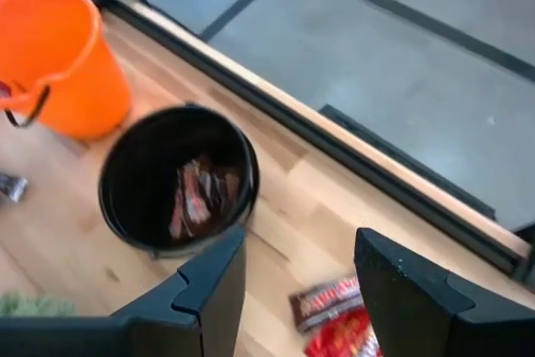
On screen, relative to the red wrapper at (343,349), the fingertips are higher.
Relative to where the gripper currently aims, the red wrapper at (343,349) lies 54 millimeters to the right and 210 millimeters down.
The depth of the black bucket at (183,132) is 368 millimeters.
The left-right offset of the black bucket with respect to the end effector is 111 millimeters to the left.
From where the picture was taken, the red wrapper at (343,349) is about 336 millimeters away.
